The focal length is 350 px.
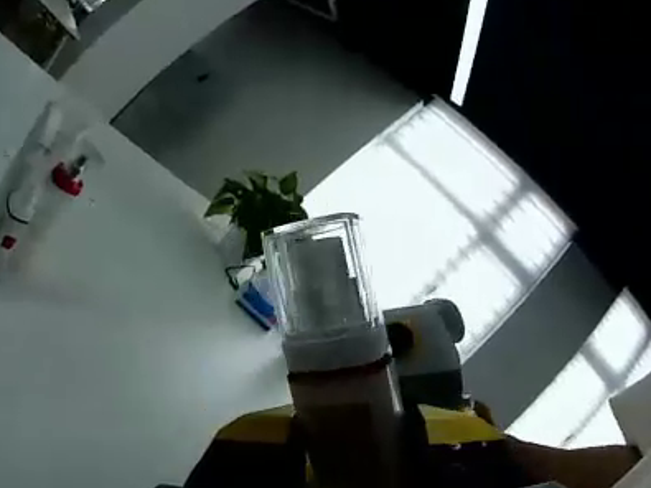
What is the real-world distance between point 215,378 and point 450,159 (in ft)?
8.829

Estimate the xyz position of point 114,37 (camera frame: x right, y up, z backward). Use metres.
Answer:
(-1.588, 1.501, -1.877)

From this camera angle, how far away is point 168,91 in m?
3.085

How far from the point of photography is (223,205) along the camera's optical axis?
3.905 ft

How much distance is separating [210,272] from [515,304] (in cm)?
237.8

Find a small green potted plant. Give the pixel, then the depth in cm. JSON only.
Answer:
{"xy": [254, 206], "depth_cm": 114.3}

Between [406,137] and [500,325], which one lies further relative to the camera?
[406,137]

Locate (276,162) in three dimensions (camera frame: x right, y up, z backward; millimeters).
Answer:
(-417, 676, -2832)

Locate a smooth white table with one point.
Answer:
(10,393)

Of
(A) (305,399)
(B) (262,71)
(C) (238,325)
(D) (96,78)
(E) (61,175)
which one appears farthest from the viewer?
(B) (262,71)

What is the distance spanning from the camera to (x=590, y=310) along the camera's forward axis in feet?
7.565

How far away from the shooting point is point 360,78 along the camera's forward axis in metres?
2.933

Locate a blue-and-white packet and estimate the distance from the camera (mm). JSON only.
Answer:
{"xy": [254, 302], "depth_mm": 954}

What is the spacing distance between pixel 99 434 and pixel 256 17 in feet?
13.222

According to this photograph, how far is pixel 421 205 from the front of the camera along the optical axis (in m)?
2.683

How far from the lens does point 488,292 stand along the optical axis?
2.474 metres

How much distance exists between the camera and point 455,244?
8.479ft

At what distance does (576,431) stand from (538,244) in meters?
1.725

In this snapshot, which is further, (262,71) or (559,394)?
(262,71)

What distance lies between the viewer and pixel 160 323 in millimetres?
510
